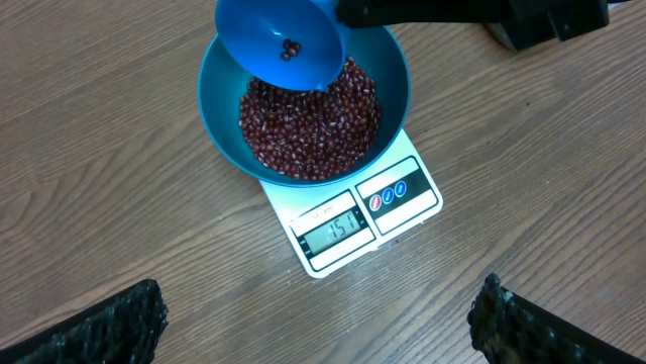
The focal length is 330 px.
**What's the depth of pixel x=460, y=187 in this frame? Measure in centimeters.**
34.5 cm

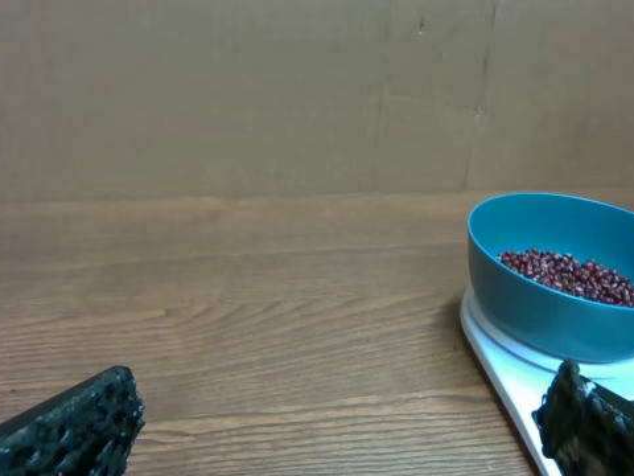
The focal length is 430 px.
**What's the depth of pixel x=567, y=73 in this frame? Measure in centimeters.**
59.0 cm

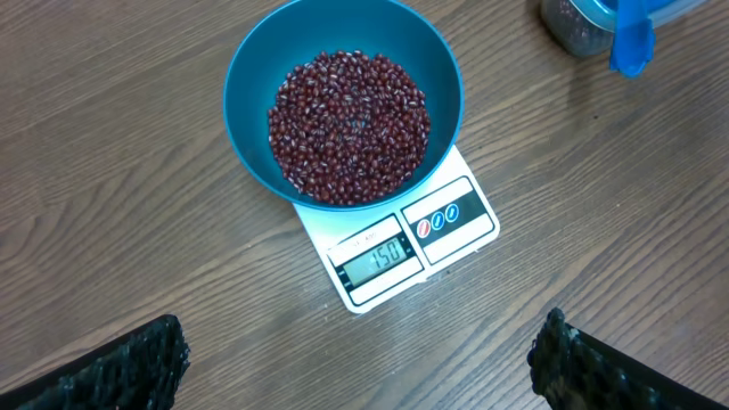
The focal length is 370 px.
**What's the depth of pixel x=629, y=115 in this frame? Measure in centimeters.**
36.6 cm

